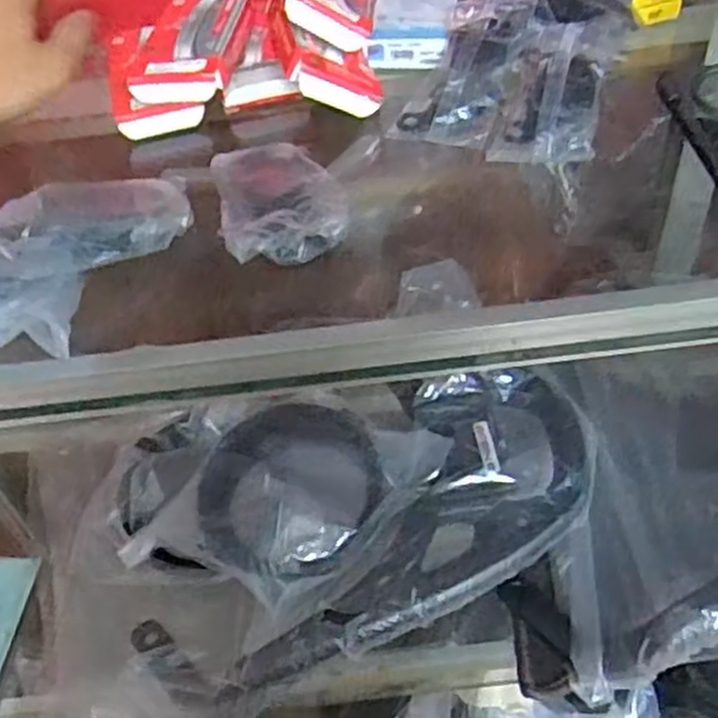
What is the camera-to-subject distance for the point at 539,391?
0.65 m

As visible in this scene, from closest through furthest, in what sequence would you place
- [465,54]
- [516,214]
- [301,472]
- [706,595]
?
[465,54] → [706,595] → [301,472] → [516,214]

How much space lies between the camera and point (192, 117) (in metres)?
0.49

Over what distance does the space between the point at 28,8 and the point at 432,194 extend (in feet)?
1.72

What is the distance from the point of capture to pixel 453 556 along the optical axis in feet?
1.90

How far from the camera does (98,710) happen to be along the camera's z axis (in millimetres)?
556

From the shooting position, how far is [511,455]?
63.7cm

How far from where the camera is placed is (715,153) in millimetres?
404

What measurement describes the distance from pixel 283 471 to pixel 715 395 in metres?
0.40

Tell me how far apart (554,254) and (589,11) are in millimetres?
350

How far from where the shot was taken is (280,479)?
690mm

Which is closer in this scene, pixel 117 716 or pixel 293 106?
pixel 293 106

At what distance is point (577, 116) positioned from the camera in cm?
43.7

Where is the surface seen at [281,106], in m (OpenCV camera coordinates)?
(-0.050, -0.162, 0.503)

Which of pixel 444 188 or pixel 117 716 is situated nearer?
pixel 117 716

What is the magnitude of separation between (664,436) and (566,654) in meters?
0.22

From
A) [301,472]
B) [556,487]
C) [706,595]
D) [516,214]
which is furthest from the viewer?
[516,214]

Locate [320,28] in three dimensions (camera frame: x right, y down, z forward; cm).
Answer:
(-2.3, -19.9, 47.1)

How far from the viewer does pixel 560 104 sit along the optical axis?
43.3cm

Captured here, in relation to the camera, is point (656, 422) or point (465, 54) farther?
point (656, 422)

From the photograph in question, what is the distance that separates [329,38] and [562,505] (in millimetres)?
371

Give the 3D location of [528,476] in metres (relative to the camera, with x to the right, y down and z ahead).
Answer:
(0.136, 0.094, 0.624)

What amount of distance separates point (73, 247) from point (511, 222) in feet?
1.83
